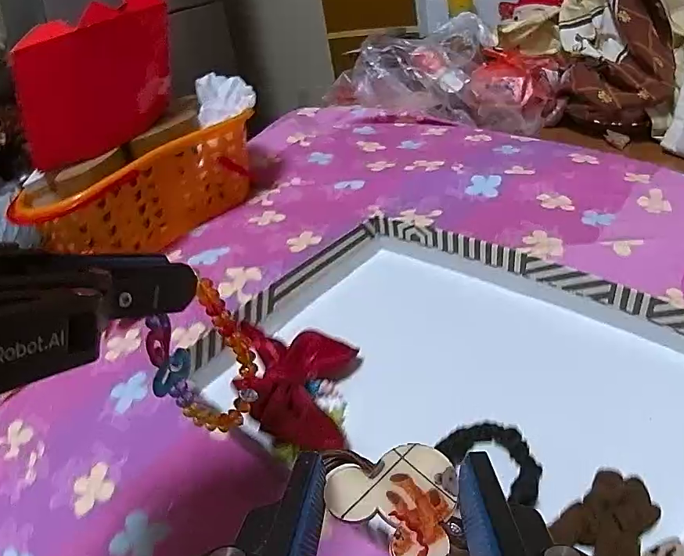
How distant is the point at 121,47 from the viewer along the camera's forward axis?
454mm

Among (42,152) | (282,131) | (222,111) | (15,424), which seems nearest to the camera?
(15,424)

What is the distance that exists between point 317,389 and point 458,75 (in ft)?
2.653

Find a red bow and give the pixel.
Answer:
(301, 384)

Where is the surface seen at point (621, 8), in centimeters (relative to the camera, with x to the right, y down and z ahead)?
(49.6, -52.7, 68.8)

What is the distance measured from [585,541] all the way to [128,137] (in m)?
0.569

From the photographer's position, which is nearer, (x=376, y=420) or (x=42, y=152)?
(x=376, y=420)

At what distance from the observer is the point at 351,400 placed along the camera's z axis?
0.986 feet

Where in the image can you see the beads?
[223, 330]

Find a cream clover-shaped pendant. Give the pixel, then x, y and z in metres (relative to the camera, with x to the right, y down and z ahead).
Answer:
(411, 510), at (0.017, 0.057, 0.109)

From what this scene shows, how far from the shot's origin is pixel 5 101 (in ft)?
3.072

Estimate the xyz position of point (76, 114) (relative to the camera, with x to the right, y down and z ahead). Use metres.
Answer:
(-0.293, -0.188, 0.455)

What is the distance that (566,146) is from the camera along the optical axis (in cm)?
64.3

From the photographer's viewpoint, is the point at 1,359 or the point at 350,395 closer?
the point at 1,359

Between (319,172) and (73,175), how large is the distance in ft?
1.070

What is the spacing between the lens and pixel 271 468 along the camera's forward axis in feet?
0.883

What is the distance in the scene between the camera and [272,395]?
0.267 meters

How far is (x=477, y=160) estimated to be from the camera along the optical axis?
24.47 inches

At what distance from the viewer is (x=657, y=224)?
1.386 ft

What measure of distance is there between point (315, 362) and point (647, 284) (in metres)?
0.273
